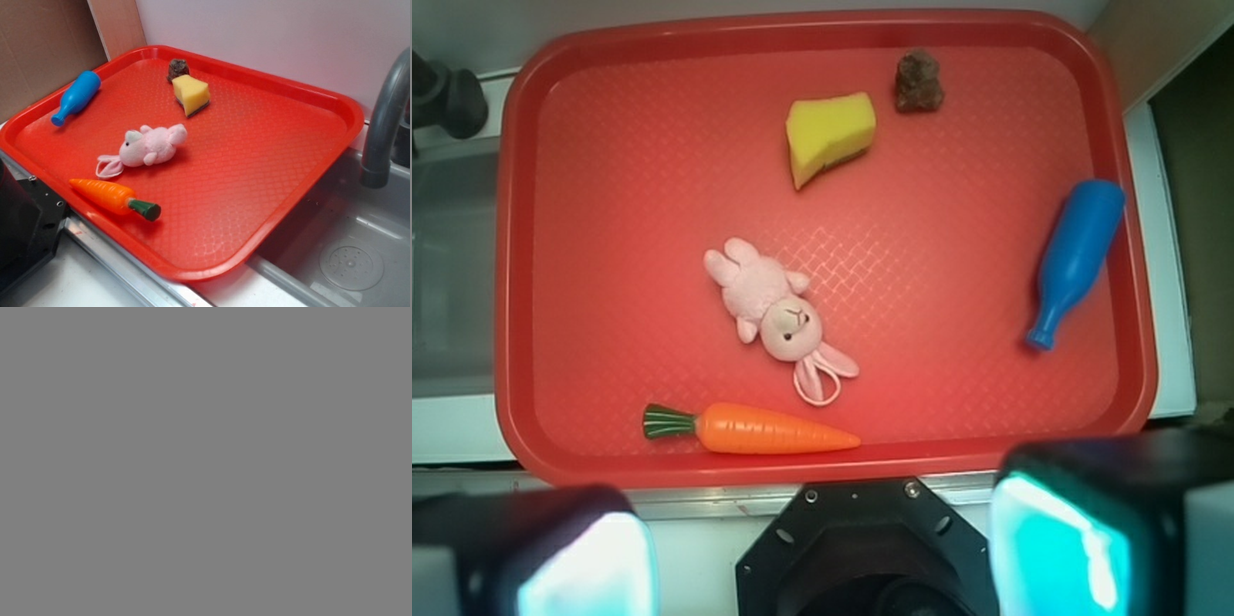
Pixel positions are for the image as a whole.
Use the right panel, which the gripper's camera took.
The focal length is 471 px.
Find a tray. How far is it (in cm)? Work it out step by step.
Pixel: (820, 461)
Endpoints: (496, 265), (1138, 228)
Size in the image = √((1138 − 496)² + (265 − 228)²) = 643 px
True size ≈ 44.5 cm
Distance = focal length × true size / size in the image = 471 × 44.5 / 643 = 32.6 cm
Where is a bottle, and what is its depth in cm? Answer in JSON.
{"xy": [1072, 261], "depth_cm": 30.6}
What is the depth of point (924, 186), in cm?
33.7
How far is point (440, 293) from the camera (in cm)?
33.5
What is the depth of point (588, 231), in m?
0.328
